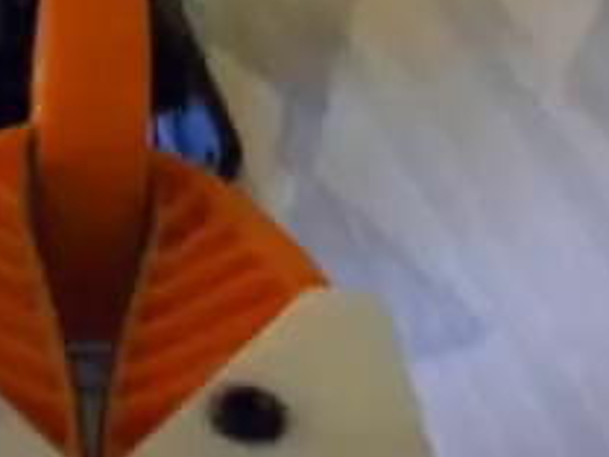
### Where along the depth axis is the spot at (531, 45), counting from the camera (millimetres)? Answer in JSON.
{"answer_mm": 317}

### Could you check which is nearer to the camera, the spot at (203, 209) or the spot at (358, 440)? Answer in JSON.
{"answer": "spot at (358, 440)"}

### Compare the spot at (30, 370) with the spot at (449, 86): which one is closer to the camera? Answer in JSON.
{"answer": "spot at (30, 370)"}

